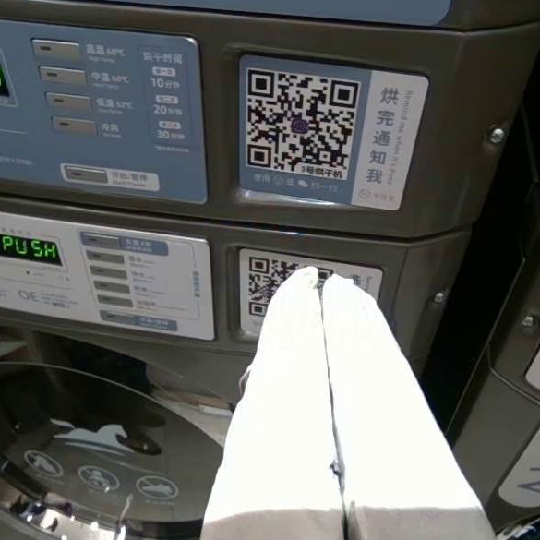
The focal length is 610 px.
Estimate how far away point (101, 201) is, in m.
0.393
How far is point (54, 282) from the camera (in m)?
0.460
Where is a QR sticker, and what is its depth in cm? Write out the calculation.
Position in the image: (303, 104)
Edge pixels: (246, 117), (354, 130)
Apparent span = √((354 − 246)² + (130 − 117)²) = 109 px
Real span ≈ 6.0 cm
Depth = focal length × real span / apparent span = 610 × 6.0 / 109 = 33.6 cm
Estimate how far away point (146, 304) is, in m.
0.462
